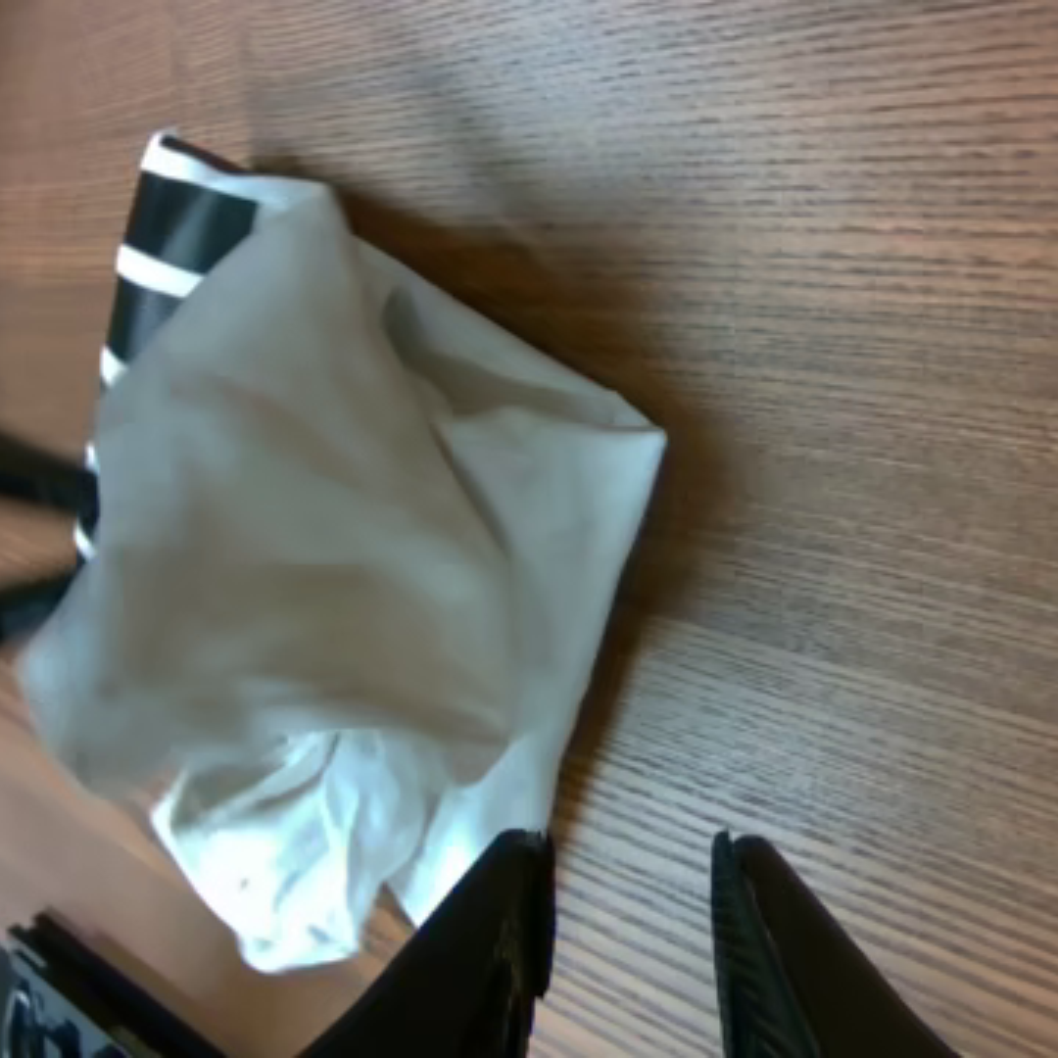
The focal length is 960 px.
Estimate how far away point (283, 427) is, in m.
0.216
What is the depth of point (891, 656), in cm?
20.8
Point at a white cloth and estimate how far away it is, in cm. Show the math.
Location: (318, 642)
Endpoints: (94, 443), (557, 765)
Span in the image = sqrt((557 - 94)^2 + (765 - 443)^2) = 564 px
Physical span ≈ 13.4 cm
Distance = focal length * physical span / span in the image = 960 * 13.4 / 564 = 22.8 cm
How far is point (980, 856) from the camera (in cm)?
20.6
